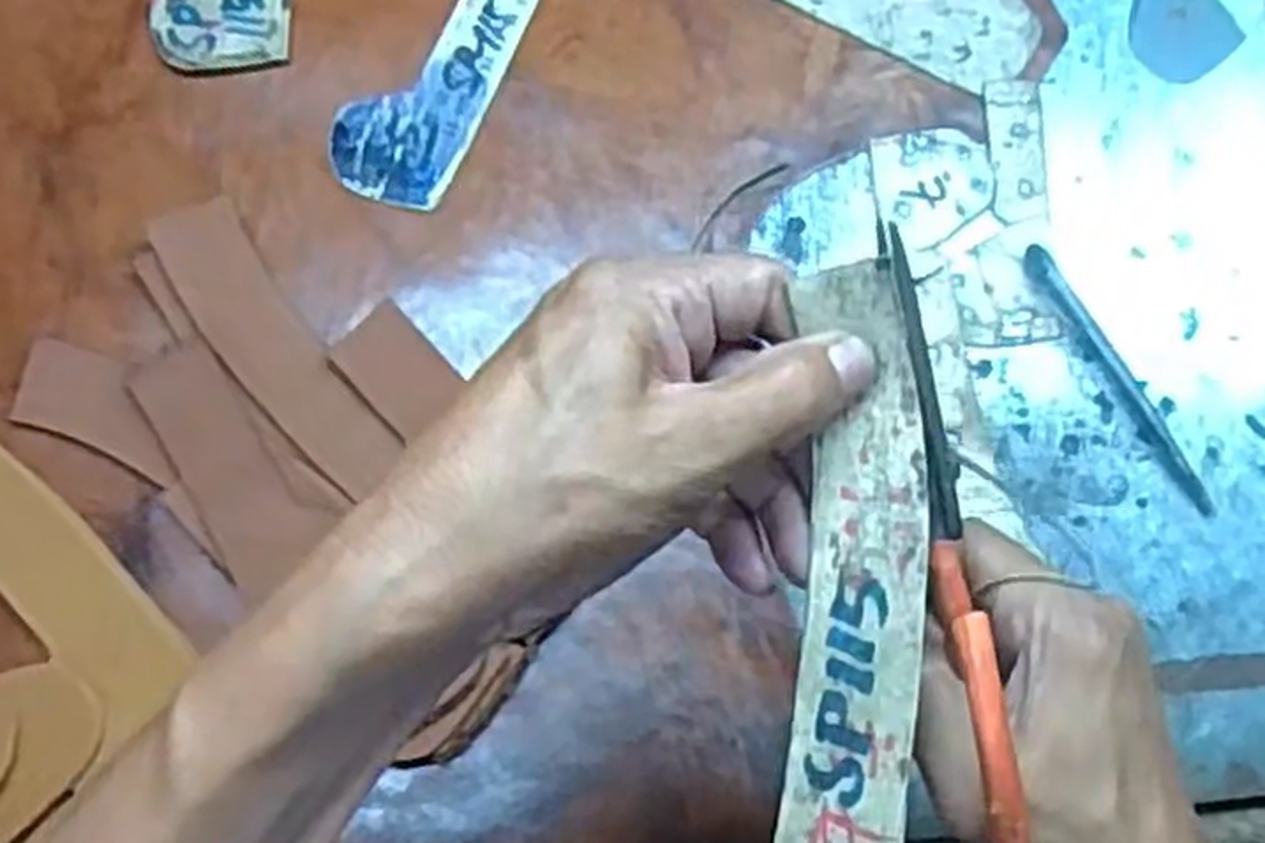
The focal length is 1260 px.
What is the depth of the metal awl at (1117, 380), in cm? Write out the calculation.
Endpoints: (1026, 247), (1212, 514)
True size: about 13.7 cm
Apparent size = sqrt((1212 - 1026)^2 + (514 - 247)^2) = 325 px
Distance = focal length * true size / apparent size = 1260 * 13.7 / 325 = 53.1 cm
